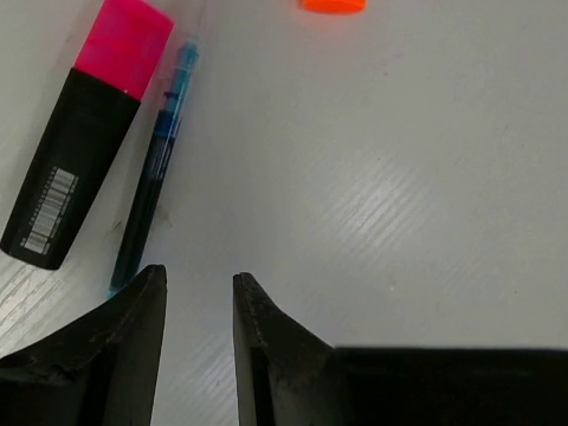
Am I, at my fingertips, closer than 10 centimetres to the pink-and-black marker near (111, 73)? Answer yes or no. yes
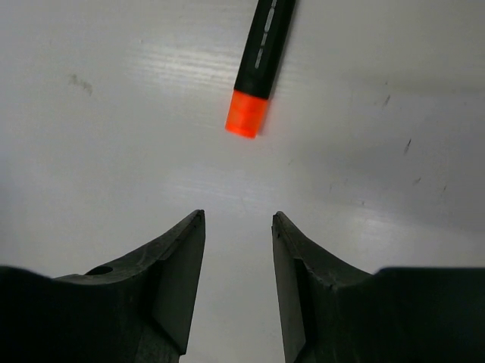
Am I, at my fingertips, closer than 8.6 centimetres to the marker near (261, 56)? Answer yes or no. no
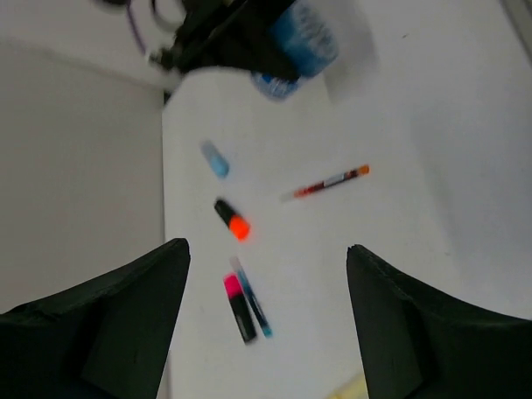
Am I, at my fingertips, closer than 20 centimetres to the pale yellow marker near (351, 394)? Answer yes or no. no
